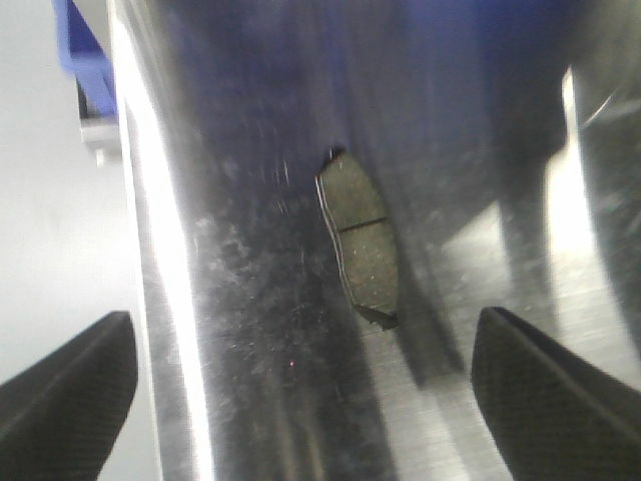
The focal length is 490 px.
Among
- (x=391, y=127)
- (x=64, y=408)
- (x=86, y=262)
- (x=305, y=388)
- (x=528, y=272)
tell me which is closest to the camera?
(x=64, y=408)

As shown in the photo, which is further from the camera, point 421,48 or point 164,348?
point 421,48

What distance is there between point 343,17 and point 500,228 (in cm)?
18.0

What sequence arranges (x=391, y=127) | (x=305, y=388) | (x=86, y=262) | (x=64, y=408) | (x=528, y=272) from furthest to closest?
(x=86, y=262) → (x=391, y=127) → (x=528, y=272) → (x=305, y=388) → (x=64, y=408)

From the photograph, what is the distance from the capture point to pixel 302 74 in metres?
0.333

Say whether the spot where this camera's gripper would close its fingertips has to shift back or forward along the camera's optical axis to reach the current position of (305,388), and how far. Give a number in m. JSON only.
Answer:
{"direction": "forward", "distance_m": 0.154}

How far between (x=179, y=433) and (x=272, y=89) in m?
0.215

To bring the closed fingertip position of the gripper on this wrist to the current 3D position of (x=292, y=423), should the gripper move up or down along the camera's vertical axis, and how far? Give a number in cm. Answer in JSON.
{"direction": "down", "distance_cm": 8.0}

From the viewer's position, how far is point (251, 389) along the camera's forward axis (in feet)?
0.896

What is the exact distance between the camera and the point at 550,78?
335 mm

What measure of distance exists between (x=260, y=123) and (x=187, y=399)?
0.172m

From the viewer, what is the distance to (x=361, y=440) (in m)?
0.268

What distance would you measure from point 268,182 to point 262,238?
0.120ft

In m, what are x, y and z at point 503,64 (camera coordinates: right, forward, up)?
(0.132, 0.338, 0.105)

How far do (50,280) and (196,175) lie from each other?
83.1 centimetres

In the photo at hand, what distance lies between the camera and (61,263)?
100.1 centimetres

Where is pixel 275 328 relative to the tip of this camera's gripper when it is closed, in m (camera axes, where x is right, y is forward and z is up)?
(-0.019, 0.163, -0.032)

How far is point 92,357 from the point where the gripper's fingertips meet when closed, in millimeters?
49

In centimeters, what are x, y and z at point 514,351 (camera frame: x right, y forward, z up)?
(4.1, 9.8, -2.6)

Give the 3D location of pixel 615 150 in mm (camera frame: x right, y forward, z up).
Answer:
(198, 321, 44)

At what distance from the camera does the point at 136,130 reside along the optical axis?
1.044 ft

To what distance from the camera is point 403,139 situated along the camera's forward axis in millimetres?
319

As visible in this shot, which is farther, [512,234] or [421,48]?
[421,48]

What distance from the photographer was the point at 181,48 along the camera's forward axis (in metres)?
0.337

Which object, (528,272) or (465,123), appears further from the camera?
(465,123)

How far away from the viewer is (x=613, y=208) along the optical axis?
0.309m

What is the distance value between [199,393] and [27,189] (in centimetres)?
92.8
